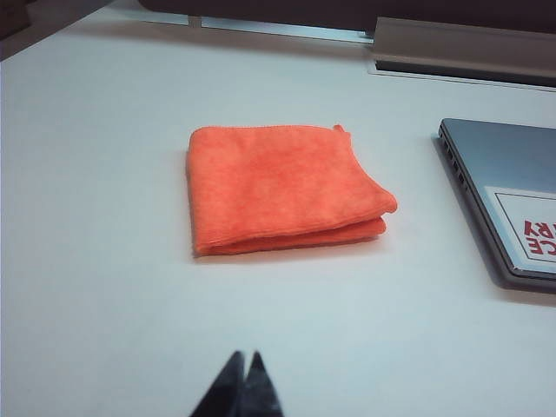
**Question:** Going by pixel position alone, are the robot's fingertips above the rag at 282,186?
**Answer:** No.

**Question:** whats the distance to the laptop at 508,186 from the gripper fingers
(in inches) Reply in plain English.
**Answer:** From the fingertips, the distance to the laptop at 508,186 comes to 12.6 inches.

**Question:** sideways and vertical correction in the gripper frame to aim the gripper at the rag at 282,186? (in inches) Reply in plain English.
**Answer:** The in-plane displacement from the gripper axis to the rag at 282,186 amounts to 0.2 inches to the right and 2.3 inches down.

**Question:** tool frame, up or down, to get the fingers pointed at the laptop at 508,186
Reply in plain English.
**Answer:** For pointing at the laptop at 508,186, the required vertical shift in the gripper's frame is down.

